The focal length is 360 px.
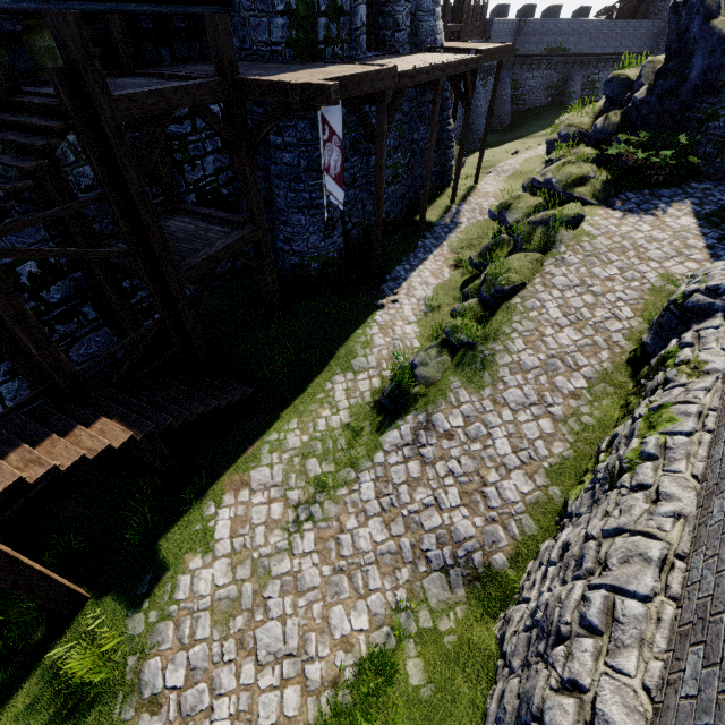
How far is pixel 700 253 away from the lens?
9.56 meters

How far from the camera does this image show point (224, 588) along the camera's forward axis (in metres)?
6.08

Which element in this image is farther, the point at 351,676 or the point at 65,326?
the point at 65,326

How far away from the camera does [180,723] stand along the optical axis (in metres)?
5.01

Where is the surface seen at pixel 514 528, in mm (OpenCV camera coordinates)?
(2653, 2890, 6312)

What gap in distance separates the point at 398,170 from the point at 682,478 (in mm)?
15432

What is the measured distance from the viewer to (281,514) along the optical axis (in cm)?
695

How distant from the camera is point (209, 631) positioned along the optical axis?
5668mm

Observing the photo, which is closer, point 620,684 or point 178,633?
point 620,684

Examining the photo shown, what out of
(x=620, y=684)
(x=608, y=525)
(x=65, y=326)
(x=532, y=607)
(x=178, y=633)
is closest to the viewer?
(x=620, y=684)

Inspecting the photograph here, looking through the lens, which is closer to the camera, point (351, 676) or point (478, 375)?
point (351, 676)

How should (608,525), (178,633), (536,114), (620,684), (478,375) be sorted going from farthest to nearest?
1. (536,114)
2. (478,375)
3. (178,633)
4. (608,525)
5. (620,684)

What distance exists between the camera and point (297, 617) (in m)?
5.81

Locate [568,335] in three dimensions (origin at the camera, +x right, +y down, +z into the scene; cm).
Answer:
(488, -63, 860)

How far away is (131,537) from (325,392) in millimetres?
4887

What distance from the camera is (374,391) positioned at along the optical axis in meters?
9.21

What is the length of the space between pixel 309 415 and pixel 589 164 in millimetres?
13444

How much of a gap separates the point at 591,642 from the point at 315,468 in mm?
5407

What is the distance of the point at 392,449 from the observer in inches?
297

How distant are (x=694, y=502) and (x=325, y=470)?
5761 mm

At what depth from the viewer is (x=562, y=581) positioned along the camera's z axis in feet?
13.9

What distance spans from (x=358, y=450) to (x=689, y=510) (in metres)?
5.22

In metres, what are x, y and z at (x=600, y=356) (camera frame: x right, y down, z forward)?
(5.36, -0.14, 8.14)
